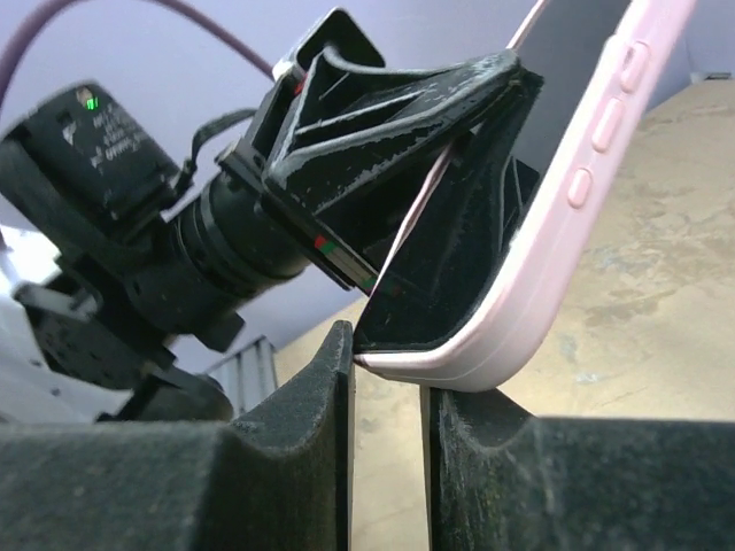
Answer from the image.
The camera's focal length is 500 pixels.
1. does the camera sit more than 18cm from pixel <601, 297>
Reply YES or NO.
YES
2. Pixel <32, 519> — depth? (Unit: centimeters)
Looks like 3.2cm.
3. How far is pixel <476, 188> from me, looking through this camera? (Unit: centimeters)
Roughly 12.7cm from the viewpoint.
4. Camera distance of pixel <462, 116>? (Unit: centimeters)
Depth: 13.9cm.
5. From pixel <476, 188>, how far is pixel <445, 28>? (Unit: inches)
Roughly 21.9in.
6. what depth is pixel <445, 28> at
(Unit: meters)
It's roughly 0.603m from the lens.
